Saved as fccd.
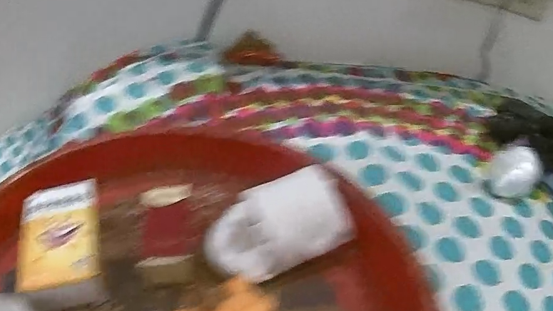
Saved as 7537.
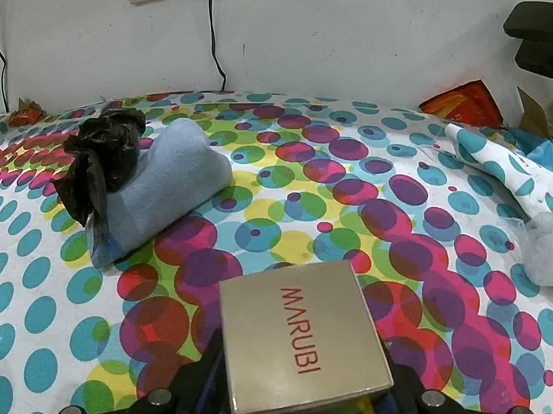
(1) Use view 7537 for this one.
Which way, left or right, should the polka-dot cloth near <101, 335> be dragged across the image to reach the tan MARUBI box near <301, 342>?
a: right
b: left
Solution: a
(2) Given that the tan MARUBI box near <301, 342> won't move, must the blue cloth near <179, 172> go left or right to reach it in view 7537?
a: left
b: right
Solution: b
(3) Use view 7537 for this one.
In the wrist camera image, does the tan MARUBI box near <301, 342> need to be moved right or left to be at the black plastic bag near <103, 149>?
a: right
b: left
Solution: b
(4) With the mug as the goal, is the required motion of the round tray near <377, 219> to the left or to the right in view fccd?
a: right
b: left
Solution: b
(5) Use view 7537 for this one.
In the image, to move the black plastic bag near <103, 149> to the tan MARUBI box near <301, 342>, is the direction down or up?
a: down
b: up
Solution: a
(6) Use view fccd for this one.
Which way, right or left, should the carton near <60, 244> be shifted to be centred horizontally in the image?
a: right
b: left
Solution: a
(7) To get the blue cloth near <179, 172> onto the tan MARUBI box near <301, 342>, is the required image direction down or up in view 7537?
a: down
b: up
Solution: a
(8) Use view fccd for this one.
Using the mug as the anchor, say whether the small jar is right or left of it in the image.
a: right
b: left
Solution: b
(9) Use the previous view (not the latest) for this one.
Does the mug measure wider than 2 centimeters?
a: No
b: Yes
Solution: b
